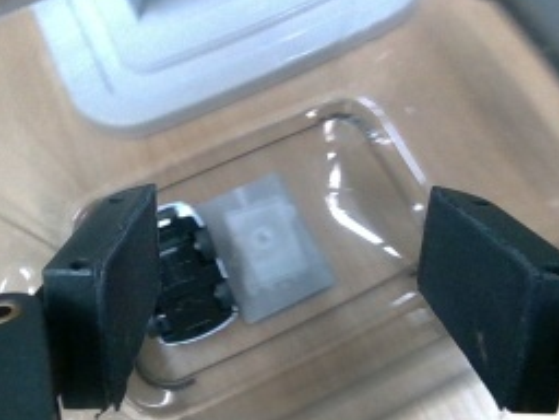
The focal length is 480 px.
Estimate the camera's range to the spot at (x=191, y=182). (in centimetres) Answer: About 26.7 cm.
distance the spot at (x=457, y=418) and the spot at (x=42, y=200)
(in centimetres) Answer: About 24.4 cm.
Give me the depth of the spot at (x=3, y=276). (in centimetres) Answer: About 24.4 cm.
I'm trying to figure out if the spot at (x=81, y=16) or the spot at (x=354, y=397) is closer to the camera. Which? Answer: The spot at (x=354, y=397).
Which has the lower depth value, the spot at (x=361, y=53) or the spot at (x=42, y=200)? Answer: The spot at (x=42, y=200).
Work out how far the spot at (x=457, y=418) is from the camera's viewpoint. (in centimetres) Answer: About 23.6 cm.
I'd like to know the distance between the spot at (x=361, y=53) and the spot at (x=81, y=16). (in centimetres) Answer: About 18.2 cm.
